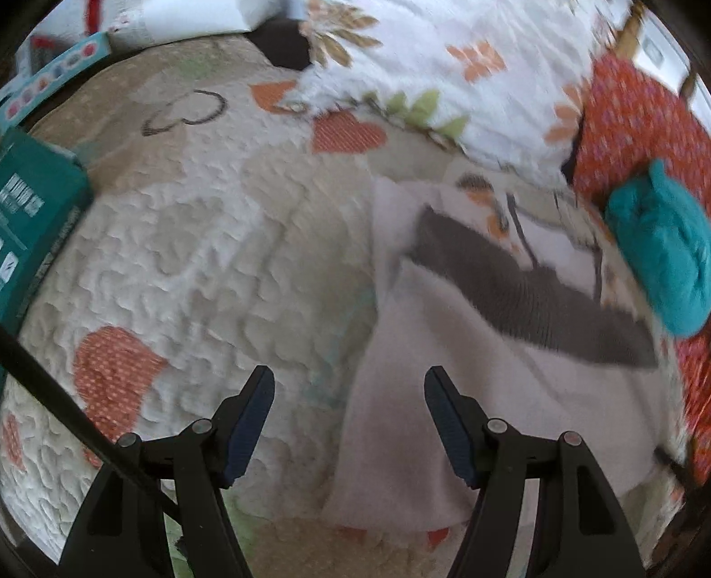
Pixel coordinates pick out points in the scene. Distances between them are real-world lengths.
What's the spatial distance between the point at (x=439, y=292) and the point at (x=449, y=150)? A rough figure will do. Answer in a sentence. Between the point at (x=439, y=292) and the point at (x=449, y=150), the distance is 22 cm.
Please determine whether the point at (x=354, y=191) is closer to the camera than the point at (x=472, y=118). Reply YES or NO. YES
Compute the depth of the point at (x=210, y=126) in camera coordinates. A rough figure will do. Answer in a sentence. The z-distance from the camera to the point at (x=210, y=126) is 23 cm.
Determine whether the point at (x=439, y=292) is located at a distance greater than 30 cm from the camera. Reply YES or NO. NO
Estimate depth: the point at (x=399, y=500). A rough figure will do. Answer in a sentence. The photo places the point at (x=399, y=500) at a depth of 11 cm.
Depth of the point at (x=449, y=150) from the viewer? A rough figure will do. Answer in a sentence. Seen from the camera, the point at (x=449, y=150) lies at a depth of 29 cm.
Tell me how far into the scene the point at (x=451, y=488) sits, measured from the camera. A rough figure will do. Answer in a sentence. The range from the camera to the point at (x=451, y=488) is 11 cm.
